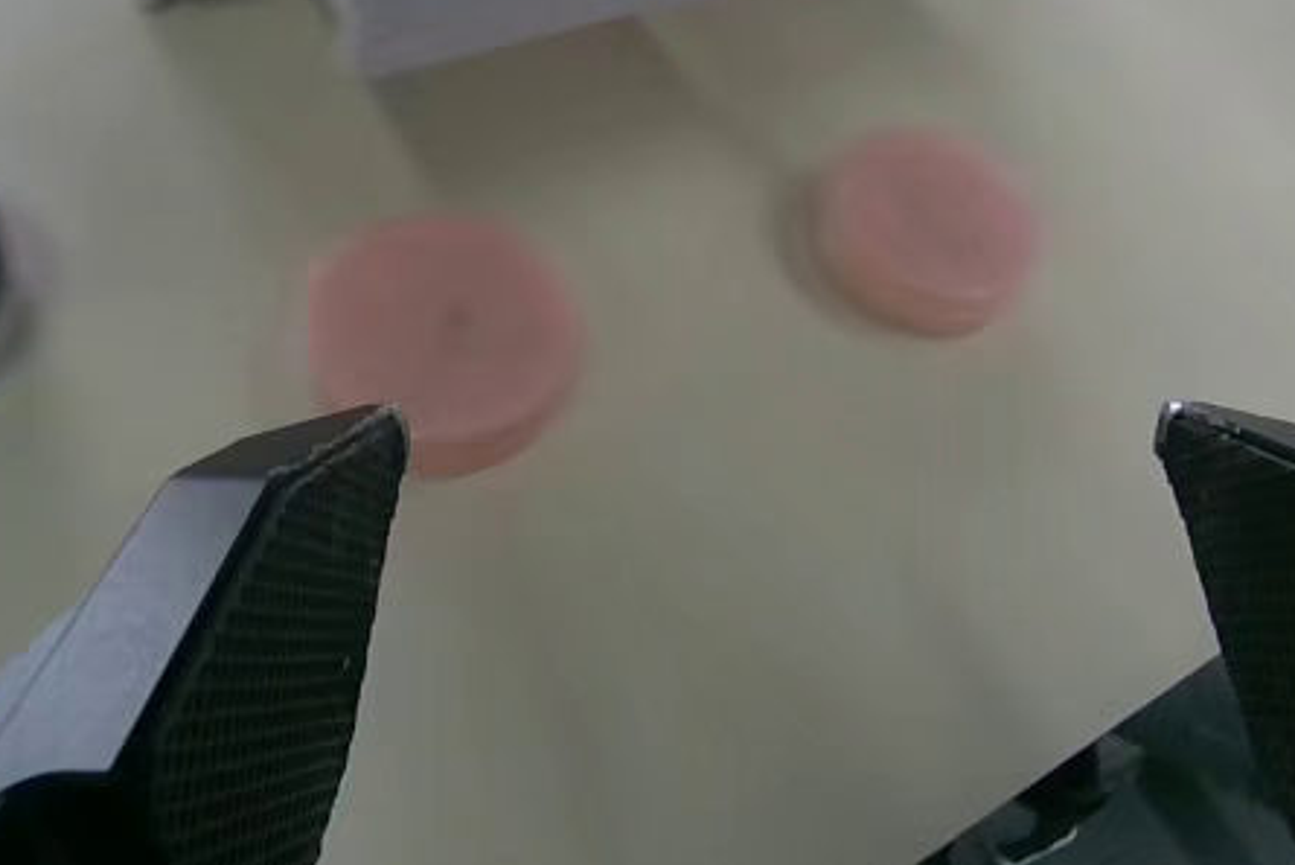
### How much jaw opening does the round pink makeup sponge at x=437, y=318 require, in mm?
53 mm

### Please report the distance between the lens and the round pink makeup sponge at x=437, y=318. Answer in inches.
9.2 in

